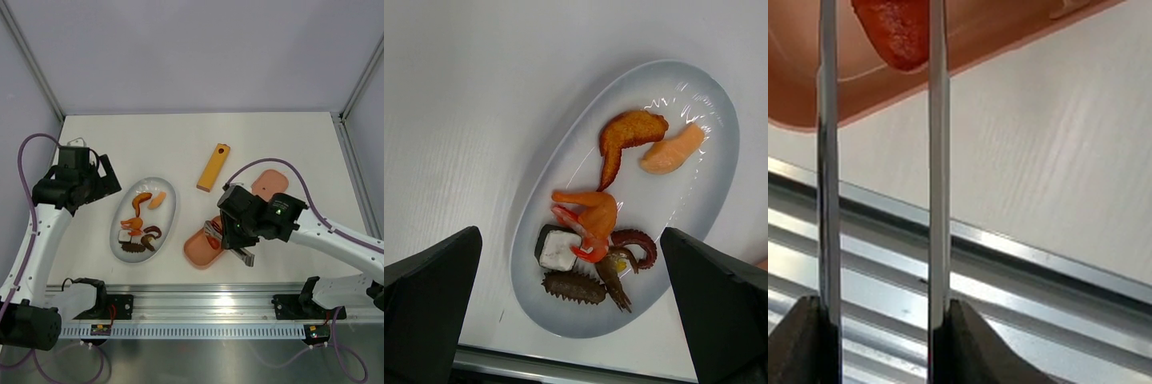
What's the depth to point x=873, y=307? [millimetres] 338 millimetres
I need the actual distance from point x=977, y=49 to point x=873, y=307, not the on-screen one. [millimetres] 152 millimetres
Which is farther away in this picture, point x=987, y=349 or point x=1022, y=159? point x=1022, y=159
